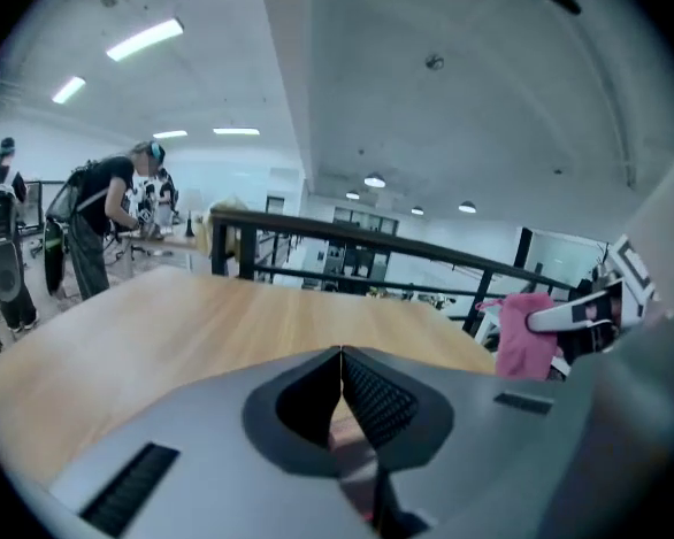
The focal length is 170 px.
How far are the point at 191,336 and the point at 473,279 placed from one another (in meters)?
6.08

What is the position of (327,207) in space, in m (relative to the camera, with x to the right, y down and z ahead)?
(-0.375, -2.376, 6.334)

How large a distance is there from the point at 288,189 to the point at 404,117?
361.3cm

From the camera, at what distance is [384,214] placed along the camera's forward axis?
6.64 metres

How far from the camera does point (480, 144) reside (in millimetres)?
2430

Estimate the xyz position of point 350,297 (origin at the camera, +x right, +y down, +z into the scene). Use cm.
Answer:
(5.3, 11.1, 68.7)

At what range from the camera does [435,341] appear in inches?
18.08

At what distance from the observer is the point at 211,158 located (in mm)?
3900

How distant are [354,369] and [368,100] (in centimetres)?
371.1

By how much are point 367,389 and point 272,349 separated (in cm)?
31.7

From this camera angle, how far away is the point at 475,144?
2.48m

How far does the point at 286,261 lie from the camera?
3.23 m

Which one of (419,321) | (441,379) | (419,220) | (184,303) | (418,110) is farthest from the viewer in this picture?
(419,220)

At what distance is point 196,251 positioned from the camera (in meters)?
0.95

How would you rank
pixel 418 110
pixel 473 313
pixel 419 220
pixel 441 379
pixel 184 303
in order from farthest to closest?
pixel 419 220 > pixel 418 110 > pixel 473 313 > pixel 184 303 > pixel 441 379

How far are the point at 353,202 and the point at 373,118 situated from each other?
373.4cm

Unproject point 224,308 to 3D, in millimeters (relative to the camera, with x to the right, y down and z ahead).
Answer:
(-311, 112, 428)

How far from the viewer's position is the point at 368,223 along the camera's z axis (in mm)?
6652

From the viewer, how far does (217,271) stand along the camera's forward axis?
28.14 inches

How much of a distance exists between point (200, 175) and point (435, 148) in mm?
6402

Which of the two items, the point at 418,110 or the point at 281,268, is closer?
the point at 281,268

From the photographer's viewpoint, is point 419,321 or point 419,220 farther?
point 419,220

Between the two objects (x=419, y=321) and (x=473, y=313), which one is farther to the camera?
(x=473, y=313)
